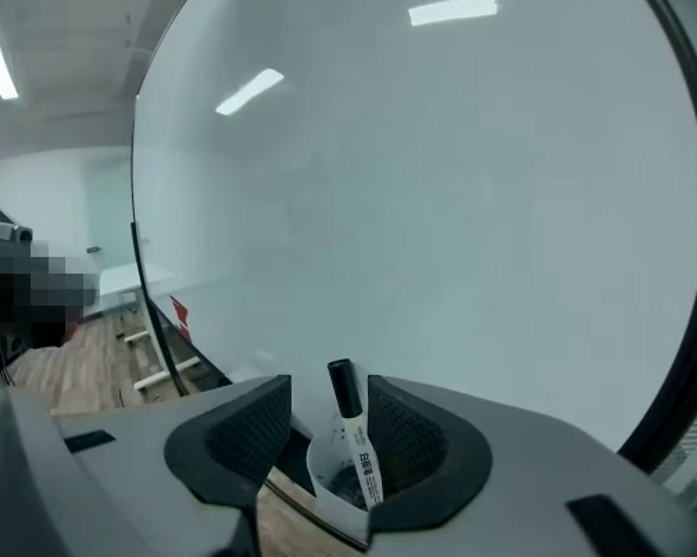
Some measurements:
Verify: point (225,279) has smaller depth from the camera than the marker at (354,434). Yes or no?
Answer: no
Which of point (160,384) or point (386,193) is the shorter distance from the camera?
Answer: point (386,193)
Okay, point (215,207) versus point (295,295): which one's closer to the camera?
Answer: point (295,295)
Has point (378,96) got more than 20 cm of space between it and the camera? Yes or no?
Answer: no
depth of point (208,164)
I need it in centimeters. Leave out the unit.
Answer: 19.1
